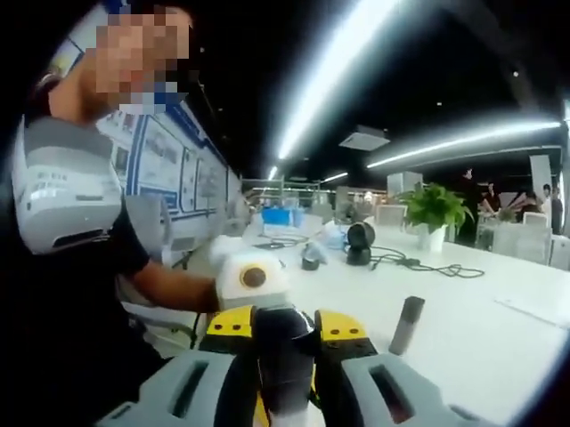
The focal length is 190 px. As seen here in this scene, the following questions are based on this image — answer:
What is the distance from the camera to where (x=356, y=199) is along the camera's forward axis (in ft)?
17.42

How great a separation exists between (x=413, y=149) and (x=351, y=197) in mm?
2352

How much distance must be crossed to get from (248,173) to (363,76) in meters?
4.69

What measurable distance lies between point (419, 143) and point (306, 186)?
321.4cm

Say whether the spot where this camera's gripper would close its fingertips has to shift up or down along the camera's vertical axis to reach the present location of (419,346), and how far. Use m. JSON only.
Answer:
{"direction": "down", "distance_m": 0.128}

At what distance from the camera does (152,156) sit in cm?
152.9

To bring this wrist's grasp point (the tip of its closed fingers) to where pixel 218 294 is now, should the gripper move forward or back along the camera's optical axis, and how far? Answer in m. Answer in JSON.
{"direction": "forward", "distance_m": 0.048}

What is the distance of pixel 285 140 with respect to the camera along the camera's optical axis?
13.563 ft

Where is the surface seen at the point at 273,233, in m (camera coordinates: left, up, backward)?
(0.119, -0.085, -1.103)

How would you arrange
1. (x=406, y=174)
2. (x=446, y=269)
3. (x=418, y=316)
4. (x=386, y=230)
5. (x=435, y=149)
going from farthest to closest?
(x=406, y=174) → (x=435, y=149) → (x=386, y=230) → (x=446, y=269) → (x=418, y=316)

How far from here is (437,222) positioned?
64.6 centimetres

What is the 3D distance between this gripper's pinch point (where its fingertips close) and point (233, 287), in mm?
86

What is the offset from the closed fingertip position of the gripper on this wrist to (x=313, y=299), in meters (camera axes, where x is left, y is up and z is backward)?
(-0.027, -0.108, -0.232)

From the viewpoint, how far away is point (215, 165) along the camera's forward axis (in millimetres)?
3968

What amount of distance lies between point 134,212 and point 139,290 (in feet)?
2.92

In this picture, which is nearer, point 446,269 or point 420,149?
point 446,269

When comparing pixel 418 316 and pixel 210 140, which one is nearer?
pixel 418 316

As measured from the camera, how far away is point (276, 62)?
171.7cm

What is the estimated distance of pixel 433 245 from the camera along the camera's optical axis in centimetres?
69.9

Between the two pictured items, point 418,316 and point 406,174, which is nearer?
point 418,316

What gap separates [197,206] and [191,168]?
0.72 m

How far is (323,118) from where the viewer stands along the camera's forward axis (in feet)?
10.39

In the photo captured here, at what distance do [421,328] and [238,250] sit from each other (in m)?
0.31

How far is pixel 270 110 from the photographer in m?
2.93

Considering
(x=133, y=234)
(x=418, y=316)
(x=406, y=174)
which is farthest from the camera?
(x=406, y=174)

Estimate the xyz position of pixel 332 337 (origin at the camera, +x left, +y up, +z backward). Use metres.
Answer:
(-0.018, -0.054, -0.073)

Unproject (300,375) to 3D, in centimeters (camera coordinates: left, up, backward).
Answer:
(-0.4, -8.8, -7.9)
